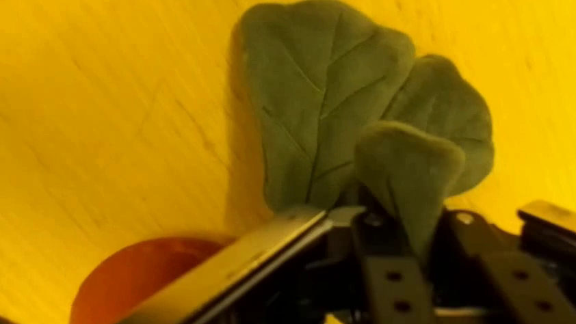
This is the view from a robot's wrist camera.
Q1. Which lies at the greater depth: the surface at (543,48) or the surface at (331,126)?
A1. The surface at (543,48).

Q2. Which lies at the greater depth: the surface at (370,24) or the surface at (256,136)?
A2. The surface at (256,136).

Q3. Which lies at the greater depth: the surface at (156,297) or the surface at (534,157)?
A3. The surface at (534,157).

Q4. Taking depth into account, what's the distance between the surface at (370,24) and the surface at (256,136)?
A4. About 6 cm.

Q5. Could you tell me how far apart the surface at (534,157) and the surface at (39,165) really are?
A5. About 21 cm.

